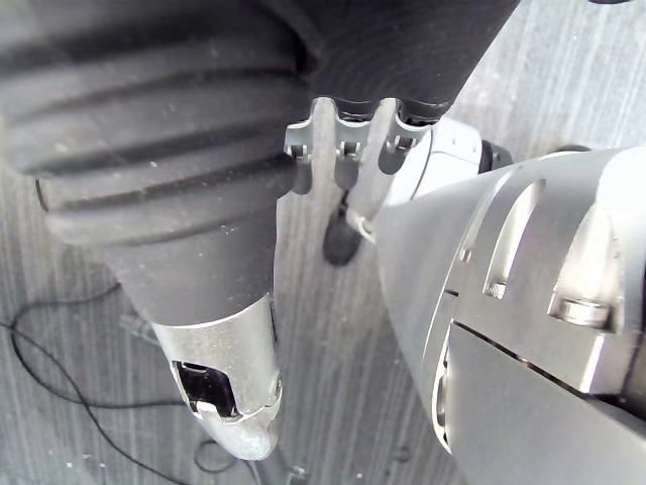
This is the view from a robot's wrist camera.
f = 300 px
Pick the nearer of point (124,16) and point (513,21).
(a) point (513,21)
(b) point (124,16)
b
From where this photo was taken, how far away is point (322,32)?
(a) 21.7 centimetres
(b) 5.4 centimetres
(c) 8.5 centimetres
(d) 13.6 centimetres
b
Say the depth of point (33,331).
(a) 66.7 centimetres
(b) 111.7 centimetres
a
